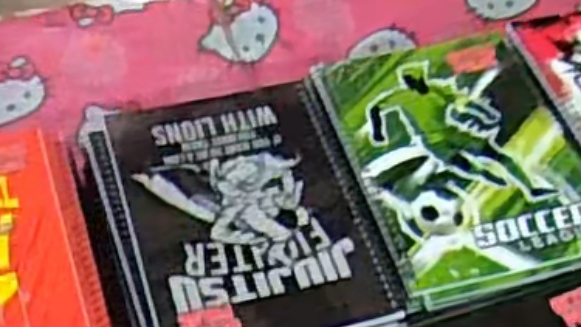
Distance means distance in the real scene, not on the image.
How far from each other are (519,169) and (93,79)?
16.55 inches

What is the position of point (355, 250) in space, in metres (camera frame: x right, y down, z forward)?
(0.040, 0.054, 0.590)

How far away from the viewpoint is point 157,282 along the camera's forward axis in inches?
22.39

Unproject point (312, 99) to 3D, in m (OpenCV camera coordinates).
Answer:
(0.015, -0.044, 0.663)

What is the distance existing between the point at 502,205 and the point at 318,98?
0.145 m

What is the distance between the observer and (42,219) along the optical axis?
0.593m

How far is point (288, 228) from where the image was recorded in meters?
0.601

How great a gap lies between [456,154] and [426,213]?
57 millimetres

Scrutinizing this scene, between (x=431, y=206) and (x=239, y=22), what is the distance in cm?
38.0

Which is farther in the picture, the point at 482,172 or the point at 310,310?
the point at 482,172

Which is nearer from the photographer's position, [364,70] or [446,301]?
[446,301]

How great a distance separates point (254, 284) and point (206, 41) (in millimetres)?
395

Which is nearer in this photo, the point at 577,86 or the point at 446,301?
the point at 446,301

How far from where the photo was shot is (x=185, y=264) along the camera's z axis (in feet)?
1.898

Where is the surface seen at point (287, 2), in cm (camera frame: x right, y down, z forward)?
(-0.4, -16.1, 95.5)

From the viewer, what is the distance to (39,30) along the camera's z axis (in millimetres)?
908

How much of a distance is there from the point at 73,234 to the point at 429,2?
51.3cm

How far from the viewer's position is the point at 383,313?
571 millimetres

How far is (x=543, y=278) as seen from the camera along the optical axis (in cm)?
59.5

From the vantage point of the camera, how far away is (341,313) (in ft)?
1.871

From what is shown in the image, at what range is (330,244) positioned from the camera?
1.948 ft
